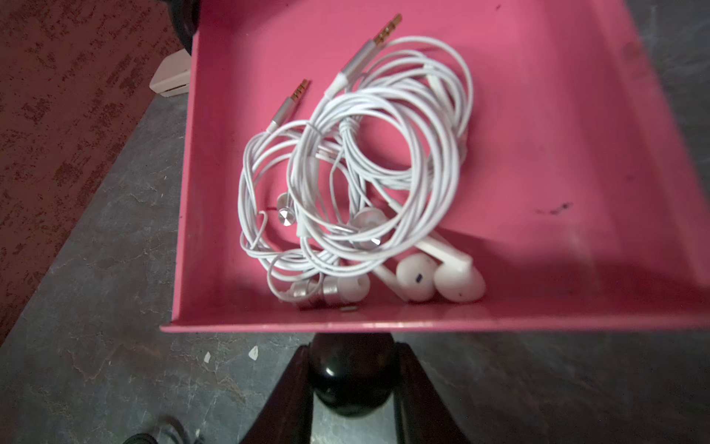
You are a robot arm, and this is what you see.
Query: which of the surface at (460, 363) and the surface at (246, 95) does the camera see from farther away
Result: the surface at (246, 95)
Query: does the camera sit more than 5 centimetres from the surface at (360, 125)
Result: yes
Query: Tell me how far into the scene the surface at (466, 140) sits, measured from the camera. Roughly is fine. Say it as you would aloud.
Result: nine centimetres
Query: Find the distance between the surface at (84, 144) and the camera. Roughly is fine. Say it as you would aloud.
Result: forty-nine centimetres
